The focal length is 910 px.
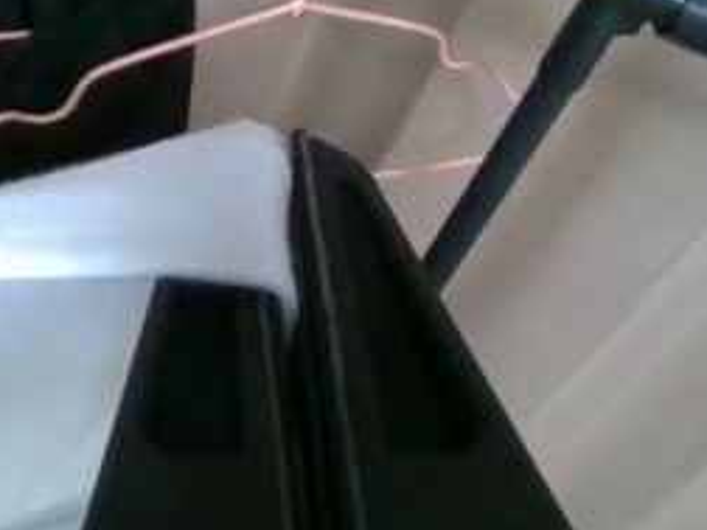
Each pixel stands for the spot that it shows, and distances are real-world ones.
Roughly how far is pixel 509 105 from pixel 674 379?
12.82 inches

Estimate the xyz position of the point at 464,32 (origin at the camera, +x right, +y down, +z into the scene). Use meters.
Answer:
(0.080, -0.174, 0.691)

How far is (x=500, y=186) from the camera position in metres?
0.499

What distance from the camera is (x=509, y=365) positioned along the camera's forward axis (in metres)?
0.906

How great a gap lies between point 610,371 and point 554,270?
0.115 metres

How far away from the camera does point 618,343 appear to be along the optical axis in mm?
854

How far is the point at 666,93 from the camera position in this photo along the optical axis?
2.386ft

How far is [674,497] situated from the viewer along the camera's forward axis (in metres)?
0.949

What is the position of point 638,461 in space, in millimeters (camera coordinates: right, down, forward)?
(272, 190, 954)

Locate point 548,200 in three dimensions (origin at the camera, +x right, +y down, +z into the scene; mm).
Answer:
(165, -57, 824)

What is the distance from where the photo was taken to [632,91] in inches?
29.20

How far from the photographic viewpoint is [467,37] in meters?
0.692

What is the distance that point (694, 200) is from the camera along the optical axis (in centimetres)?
74.9

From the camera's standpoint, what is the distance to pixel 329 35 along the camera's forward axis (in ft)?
2.552
